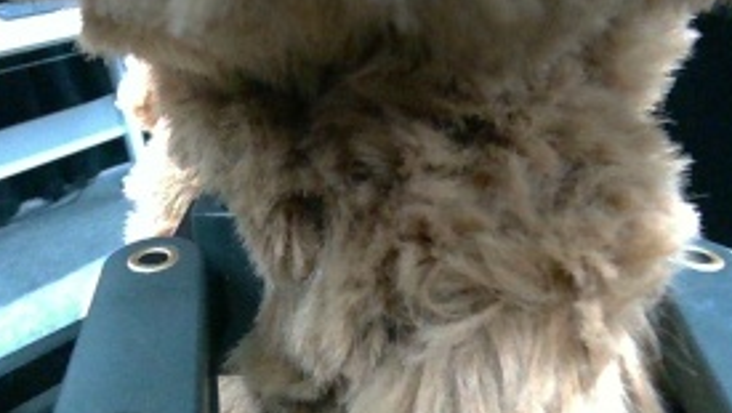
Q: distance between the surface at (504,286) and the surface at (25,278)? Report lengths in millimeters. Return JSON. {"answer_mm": 2036}
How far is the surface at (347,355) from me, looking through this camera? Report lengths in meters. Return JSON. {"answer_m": 0.066}
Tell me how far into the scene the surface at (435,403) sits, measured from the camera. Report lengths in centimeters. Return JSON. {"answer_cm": 6.2}
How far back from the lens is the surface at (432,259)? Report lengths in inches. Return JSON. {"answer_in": 2.5}
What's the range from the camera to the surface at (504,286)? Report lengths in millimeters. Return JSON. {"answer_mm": 62}
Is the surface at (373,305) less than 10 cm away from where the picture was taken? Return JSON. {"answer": true}
